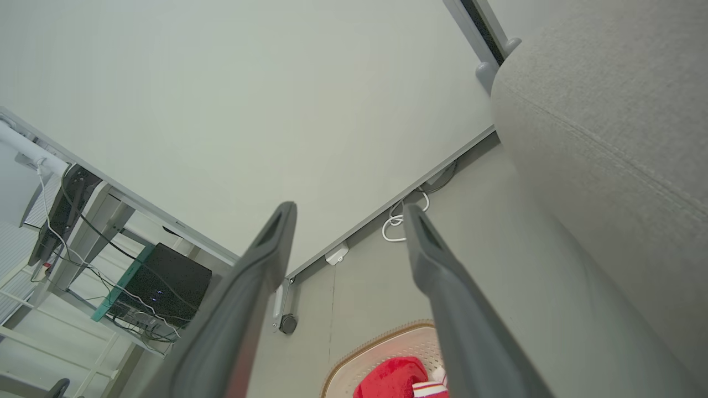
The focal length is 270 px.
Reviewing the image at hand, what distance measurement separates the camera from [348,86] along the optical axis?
2.151 feet

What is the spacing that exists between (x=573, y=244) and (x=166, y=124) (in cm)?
95.2

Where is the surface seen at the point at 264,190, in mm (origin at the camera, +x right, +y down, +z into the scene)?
(-265, -20, 815)

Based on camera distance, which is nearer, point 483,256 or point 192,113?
point 483,256

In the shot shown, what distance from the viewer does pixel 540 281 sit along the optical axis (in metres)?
0.486

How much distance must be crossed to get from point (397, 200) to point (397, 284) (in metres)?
0.260

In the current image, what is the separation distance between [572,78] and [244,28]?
1.998 feet

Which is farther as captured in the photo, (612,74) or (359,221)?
(359,221)

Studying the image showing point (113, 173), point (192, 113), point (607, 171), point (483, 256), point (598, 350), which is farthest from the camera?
point (113, 173)

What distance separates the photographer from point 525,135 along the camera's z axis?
324 millimetres

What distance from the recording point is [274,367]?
88.0 centimetres

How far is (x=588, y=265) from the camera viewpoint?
0.444 m

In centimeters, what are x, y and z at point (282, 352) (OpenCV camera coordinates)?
(-23.4, 52.4, 89.8)

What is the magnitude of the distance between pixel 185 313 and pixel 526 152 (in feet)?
7.148

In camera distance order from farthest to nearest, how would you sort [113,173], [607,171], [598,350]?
[113,173] > [598,350] > [607,171]

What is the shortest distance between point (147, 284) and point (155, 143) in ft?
4.782

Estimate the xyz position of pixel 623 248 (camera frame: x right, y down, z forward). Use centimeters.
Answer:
(22.6, 4.3, 21.5)

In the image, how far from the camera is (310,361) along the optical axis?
30.72 inches

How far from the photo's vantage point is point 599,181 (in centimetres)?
21.7

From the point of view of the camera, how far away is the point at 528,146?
324 mm

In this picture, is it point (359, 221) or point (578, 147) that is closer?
point (578, 147)

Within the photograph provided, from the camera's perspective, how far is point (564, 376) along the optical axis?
0.380m

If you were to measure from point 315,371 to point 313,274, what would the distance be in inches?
14.64
